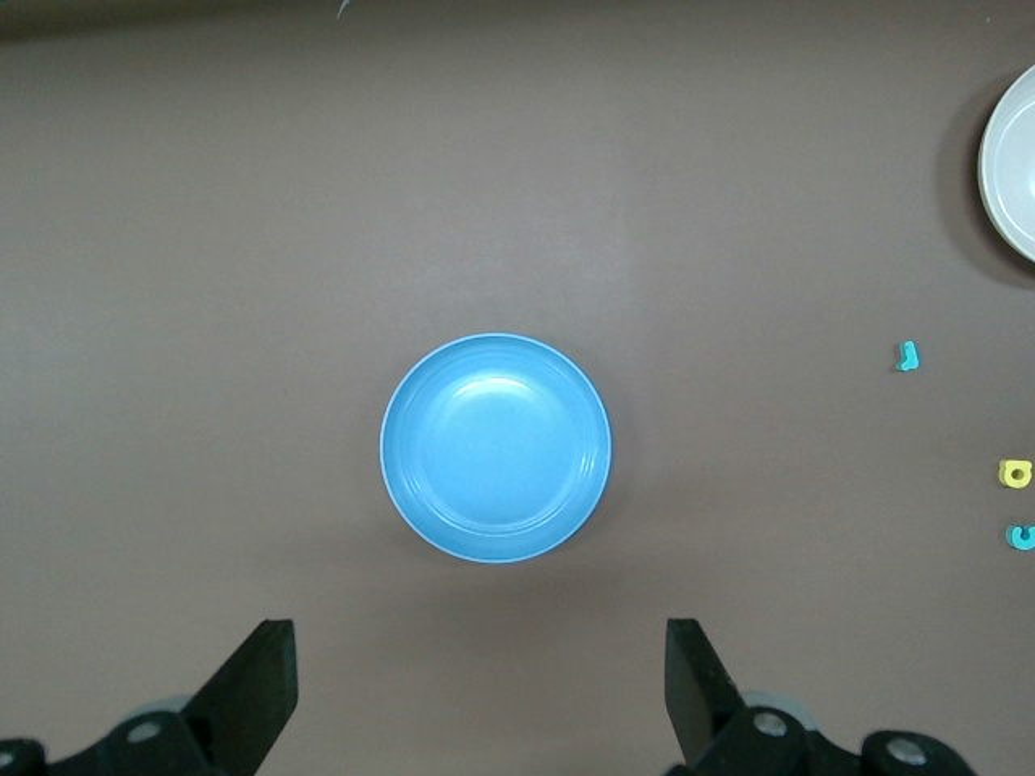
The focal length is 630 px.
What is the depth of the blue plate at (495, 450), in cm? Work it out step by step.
Actual size ≈ 19.8 cm
Edges: (380, 448), (612, 448)
Size in the image = 612 - 380 = 232 px
Distance from the camera = focal length × actual size / size in the image = 630 × 19.8 / 232 = 53.8 cm
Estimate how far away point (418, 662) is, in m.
0.57
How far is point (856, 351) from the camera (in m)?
0.56
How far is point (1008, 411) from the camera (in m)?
0.57
